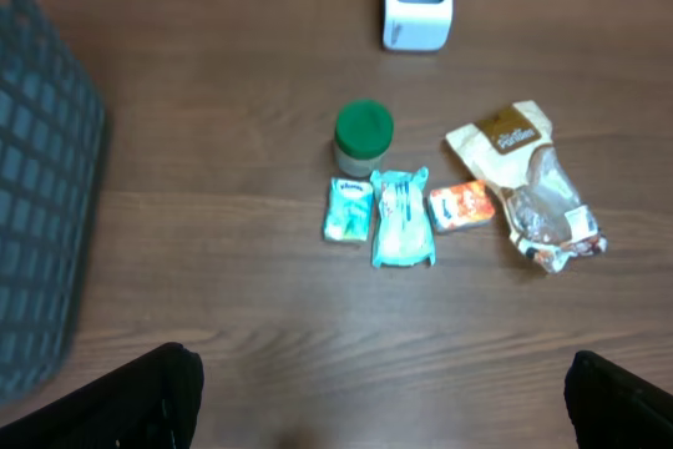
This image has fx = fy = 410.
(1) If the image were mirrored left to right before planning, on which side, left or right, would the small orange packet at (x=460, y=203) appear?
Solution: left
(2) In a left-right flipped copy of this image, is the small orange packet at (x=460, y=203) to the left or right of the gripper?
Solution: left
